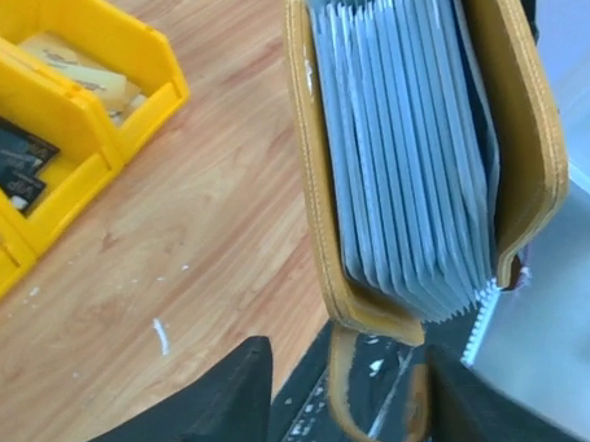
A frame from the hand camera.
**In terms of distance to the camera, which is greater: the surface at <411, 130> or the surface at <245, 69>?**
surface at <245, 69>

**Out of the surface at <485, 0> and the surface at <263, 373>, which is closer in?**
surface at <485, 0>

**Looking at this photo, what's the depth of the surface at <309, 414> in cm? Leave out the unit.**
48.7

**Distance between the surface at <493, 178> and the surface at <411, 130> please
Use cm. Leave out the unit.**
1.5

**Tell me the distance between the camera and the surface at <331, 176>. Use cm. Leave out the unit.**
9.5

**What's the camera depth reading for the surface at <493, 178> in cm? Leave out the unit.**
8.8

